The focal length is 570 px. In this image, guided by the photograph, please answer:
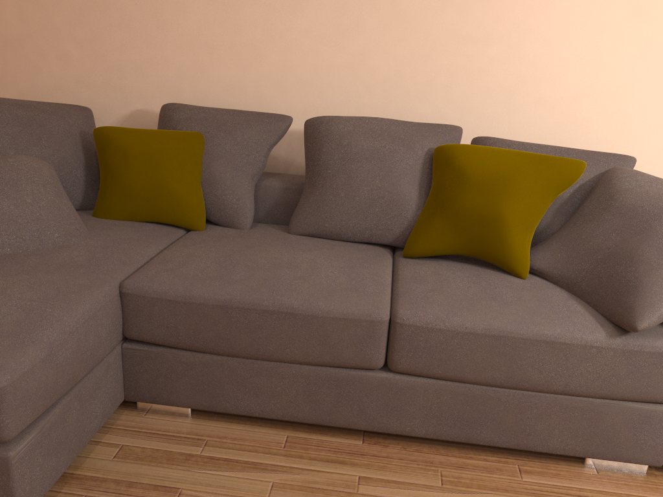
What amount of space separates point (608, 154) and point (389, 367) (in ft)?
4.52

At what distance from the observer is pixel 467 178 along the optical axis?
7.91 ft

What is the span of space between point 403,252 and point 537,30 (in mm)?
1439

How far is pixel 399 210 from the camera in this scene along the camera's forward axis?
260cm

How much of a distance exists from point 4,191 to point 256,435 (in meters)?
1.37

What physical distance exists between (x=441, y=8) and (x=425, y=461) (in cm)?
224

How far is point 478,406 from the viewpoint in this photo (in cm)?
207

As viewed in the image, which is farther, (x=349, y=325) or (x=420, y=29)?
(x=420, y=29)

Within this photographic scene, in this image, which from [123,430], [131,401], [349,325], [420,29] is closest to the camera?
[349,325]

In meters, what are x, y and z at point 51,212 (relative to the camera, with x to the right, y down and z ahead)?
(-1.14, -0.15, 2.34)

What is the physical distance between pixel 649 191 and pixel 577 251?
34 cm

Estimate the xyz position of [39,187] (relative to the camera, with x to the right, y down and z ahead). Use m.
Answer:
(-1.20, -0.25, 2.37)

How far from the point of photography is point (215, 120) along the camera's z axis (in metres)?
2.93

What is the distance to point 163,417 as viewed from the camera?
2250mm

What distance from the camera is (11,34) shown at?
332cm

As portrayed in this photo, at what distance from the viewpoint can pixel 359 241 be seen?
2686 mm

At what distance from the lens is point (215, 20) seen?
316 centimetres

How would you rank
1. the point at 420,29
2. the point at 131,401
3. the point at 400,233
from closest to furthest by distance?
the point at 131,401 < the point at 400,233 < the point at 420,29

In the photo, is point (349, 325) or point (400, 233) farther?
point (400, 233)

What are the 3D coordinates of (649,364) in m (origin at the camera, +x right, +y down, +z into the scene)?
(1.07, 0.39, 1.93)

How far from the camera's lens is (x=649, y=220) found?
81.0 inches

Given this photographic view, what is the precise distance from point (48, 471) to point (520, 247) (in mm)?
1841

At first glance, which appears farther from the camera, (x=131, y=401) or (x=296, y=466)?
(x=131, y=401)
